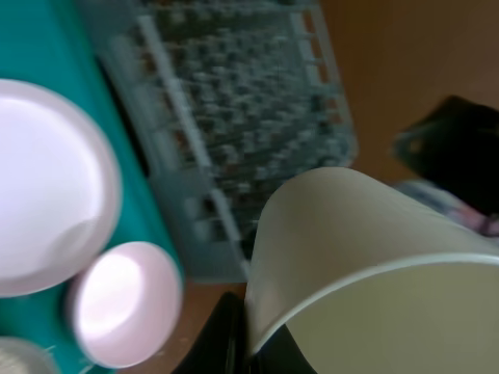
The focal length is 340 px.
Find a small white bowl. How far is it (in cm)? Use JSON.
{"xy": [125, 299], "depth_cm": 37.6}
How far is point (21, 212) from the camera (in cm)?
30.5
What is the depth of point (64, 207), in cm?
33.6
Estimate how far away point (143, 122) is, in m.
0.384
